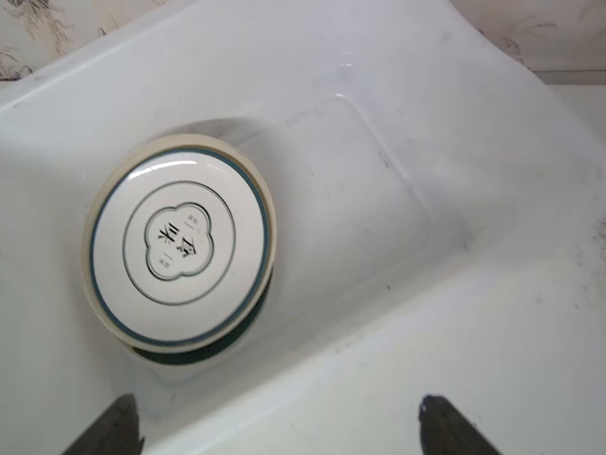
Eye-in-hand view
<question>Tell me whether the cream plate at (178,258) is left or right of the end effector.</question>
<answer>Left.</answer>
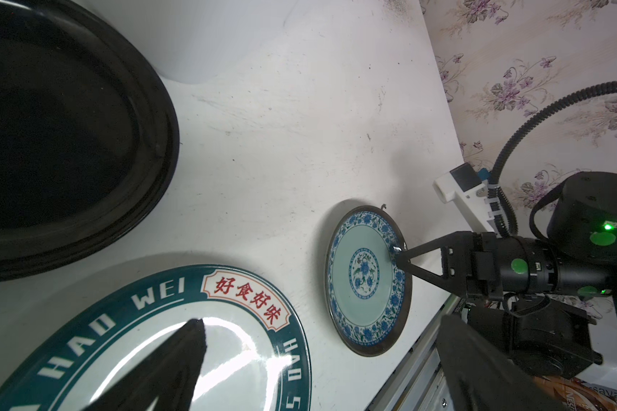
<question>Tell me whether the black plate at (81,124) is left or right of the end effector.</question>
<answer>Left.</answer>
